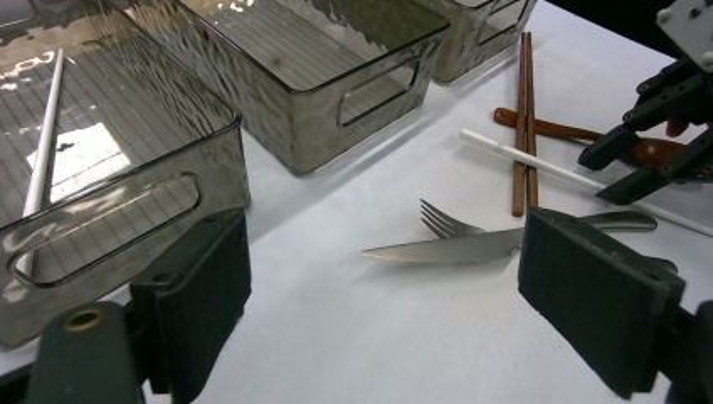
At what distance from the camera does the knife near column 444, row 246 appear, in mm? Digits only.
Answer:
232
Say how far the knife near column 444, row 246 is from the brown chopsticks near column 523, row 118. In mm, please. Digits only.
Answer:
167
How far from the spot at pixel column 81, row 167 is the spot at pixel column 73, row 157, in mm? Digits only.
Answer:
13
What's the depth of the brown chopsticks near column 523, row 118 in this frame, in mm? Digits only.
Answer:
325
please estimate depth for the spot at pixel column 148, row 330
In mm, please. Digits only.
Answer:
65
